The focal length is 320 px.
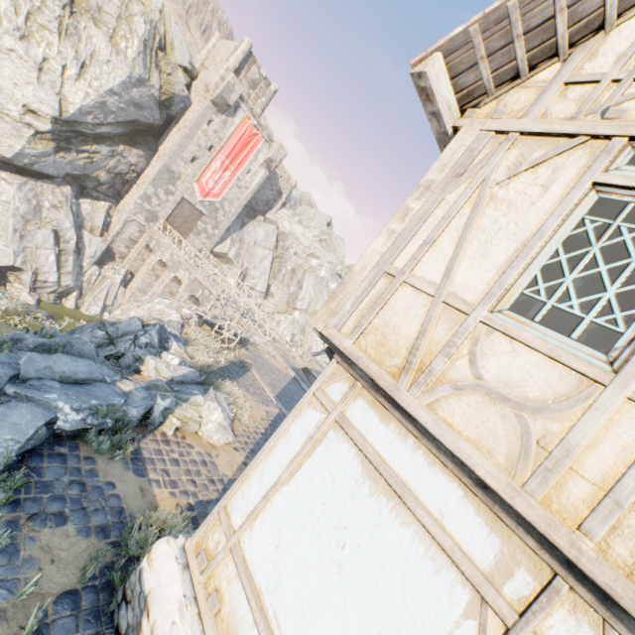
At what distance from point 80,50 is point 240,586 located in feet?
100.0

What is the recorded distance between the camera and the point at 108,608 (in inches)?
142

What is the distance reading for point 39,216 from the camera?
22516 millimetres

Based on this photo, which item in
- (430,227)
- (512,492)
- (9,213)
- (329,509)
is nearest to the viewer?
(512,492)

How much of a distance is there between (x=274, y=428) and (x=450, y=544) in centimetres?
894

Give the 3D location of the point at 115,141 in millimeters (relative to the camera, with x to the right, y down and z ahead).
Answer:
(-15908, -13876, 25016)

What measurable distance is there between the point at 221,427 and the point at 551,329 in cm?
733

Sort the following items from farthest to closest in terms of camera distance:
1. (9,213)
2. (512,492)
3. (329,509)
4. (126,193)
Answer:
1. (126,193)
2. (9,213)
3. (329,509)
4. (512,492)

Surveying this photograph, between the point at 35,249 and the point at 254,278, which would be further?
the point at 254,278

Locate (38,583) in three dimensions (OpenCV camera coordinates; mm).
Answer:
(-2962, 2825, 3367)

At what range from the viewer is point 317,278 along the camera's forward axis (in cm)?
4150

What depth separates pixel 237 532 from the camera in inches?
135

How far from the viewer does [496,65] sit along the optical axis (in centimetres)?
354

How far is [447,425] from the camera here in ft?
8.20

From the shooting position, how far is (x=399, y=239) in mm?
3561

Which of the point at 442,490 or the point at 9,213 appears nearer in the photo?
the point at 442,490

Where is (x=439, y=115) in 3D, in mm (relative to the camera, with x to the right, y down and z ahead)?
(1468, -2439, 3836)

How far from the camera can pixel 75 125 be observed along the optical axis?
21969 millimetres

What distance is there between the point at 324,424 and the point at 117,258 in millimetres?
32199

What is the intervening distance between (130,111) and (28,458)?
28.3 m

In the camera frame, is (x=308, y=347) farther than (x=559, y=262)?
Yes

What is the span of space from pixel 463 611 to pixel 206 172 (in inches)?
1335

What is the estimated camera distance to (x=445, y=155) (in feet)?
12.3
